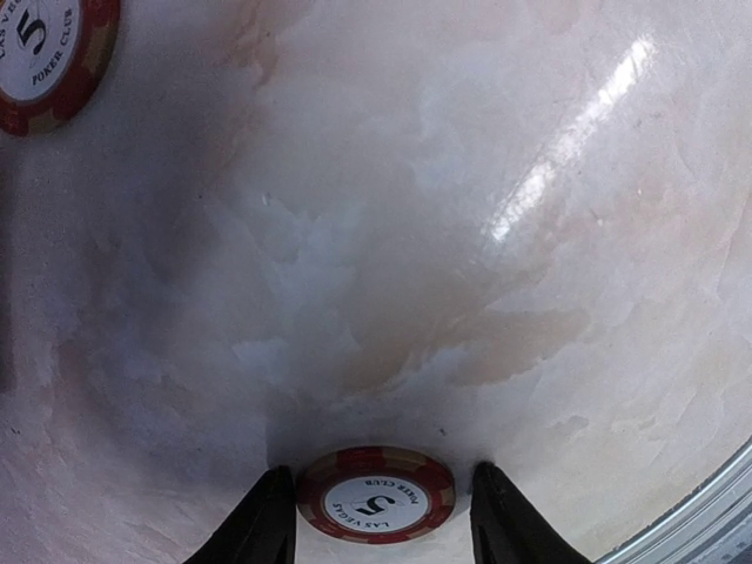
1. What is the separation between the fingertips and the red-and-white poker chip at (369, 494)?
around 4 mm
